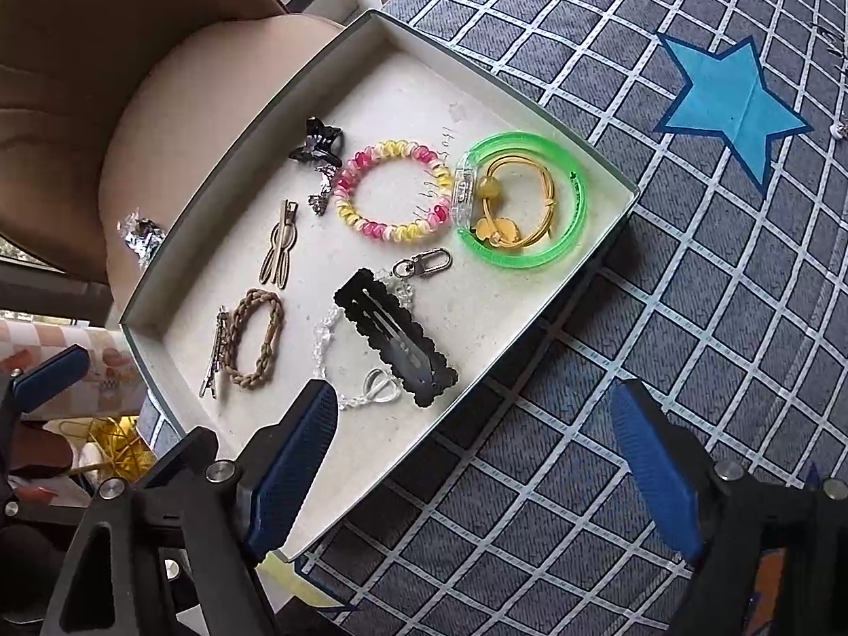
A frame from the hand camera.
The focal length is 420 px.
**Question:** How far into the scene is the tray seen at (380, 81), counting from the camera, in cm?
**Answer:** approximately 25.9 cm

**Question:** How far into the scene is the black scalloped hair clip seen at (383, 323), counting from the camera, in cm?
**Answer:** approximately 22.5 cm

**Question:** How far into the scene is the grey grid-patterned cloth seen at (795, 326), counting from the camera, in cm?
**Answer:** approximately 20.6 cm

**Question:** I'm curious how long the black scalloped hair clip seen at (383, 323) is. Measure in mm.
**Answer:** approximately 79 mm

